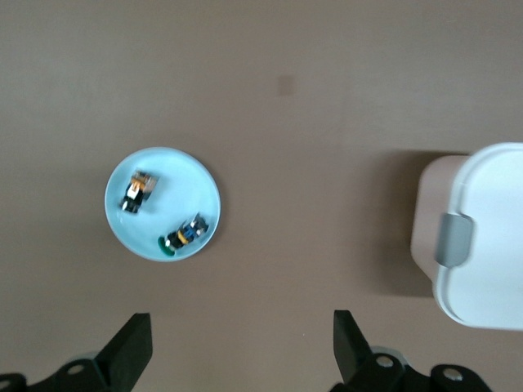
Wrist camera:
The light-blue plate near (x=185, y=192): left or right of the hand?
Hmm, left.

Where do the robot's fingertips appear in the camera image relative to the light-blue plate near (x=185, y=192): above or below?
The robot's fingertips appear below the light-blue plate near (x=185, y=192) in the camera image.

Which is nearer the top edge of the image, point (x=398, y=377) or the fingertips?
The fingertips are nearer the top of the image than point (x=398, y=377).

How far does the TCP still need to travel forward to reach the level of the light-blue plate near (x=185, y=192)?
36.1 centimeters along the approach axis.

